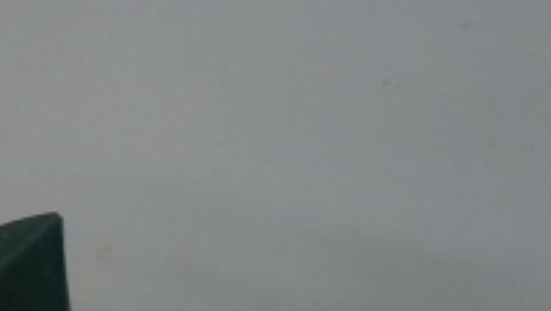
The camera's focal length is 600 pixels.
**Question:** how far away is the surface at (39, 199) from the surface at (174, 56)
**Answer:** Close to 92mm.

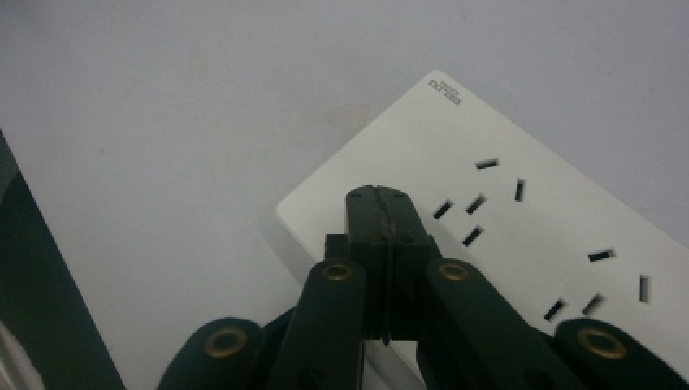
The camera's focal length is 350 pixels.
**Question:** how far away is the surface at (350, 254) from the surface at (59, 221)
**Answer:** Close to 156mm.

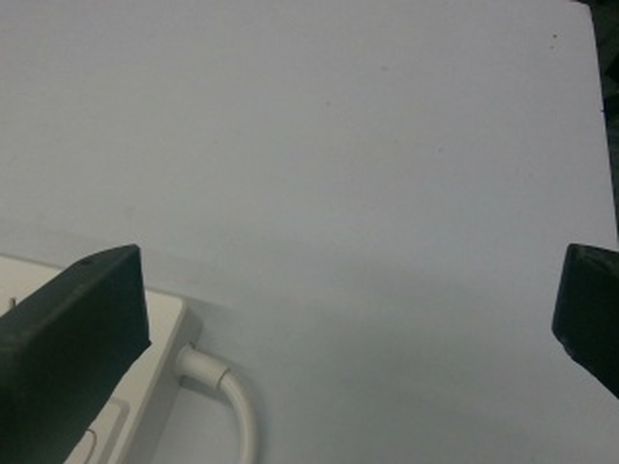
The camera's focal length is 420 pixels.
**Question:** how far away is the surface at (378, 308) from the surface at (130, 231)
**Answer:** Close to 136mm.

